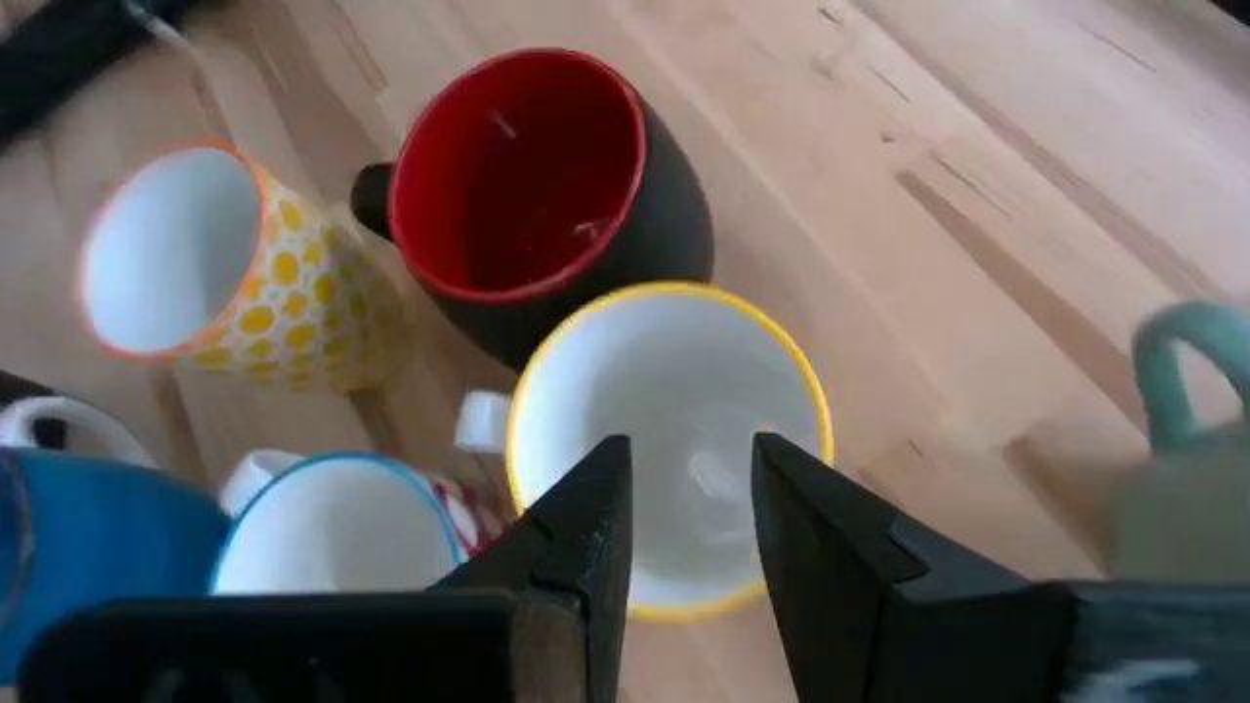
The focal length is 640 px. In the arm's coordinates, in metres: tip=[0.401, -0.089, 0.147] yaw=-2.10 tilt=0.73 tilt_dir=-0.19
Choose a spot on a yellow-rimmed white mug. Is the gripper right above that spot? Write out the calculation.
Yellow-rimmed white mug: at (670, 368)
Spot straight below the gripper: (777, 517)
Error right in the image ≈ -0.025 m
Error up in the image ≈ 0.042 m
Image right, in the arm's axes = (cos(yaw), sin(yaw)) = (cos(-2.10), sin(-2.10)) = (-0.505, -0.863)
Image up, in the arm's axes = (-sin(yaw), cos(yaw)) = (0.863, -0.505)
Move = error right * image right + error up * image up = -0.025 * (-0.505, -0.863) + 0.042 * (0.863, -0.505) = (0.049, 0.000) m
New position = tip + move = (0.401, -0.089) + (0.049, 0.000) = (0.450, -0.089) m
Length of the move = sqrt(0.049^2 + 0.000^2) = 0.049 m
Lined up (within 0.02 m)? 0.049 >= 0.02, so no
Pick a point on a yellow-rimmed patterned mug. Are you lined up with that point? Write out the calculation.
Yellow-rimmed patterned mug: at (227, 262)
Spot straight below the gripper: (777, 517)
Error right in the image ≈ -0.204 m
Error up in the image ≈ 0.097 m
Image right, in the arm's axes = (cos(yaw), sin(yaw)) = (cos(-2.10), sin(-2.10)) = (-0.505, -0.863)
Image up, in the arm's axes = (-sin(yaw), cos(yaw)) = (0.863, -0.505)
Move = error right * image right + error up * image up = -0.204 * (-0.505, -0.863) + 0.097 * (0.863, -0.505) = (0.187, 0.127) m
New position = tip + move = (0.401, -0.089) + (0.187, 0.127) = (0.588, 0.038) m
Length of the move = sqrt(0.187^2 + 0.127^2) = 0.226 m
Lined up (within 0.02 m)? 0.226 >= 0.02, so no
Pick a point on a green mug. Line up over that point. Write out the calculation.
Green mug: at (1182, 504)
Spot straight below the gripper: (777, 517)
Error right in the image ≈ 0.110 m
Error up in the image ≈ -0.003 m
Image right, in the arm's axes = (cos(yaw), sin(yaw)) = (cos(-2.10), sin(-2.10)) = (-0.505, -0.863)
Image up, in the arm's axes = (-sin(yaw), cos(yaw)) = (0.863, -0.505)
Move = error right * image right + error up * image up = 0.110 * (-0.505, -0.863) + (-0.003) * (0.863, -0.505) = (-0.058, -0.093) m
New position = tip + move = (0.401, -0.089) + (-0.058, -0.093) = (0.343, -0.182) m
Length of the move = sqrt((-0.058)^2 + (-0.093)^2) = 0.110 m
Already lined up (within 0.02 m)? 0.110 >= 0.02, so no
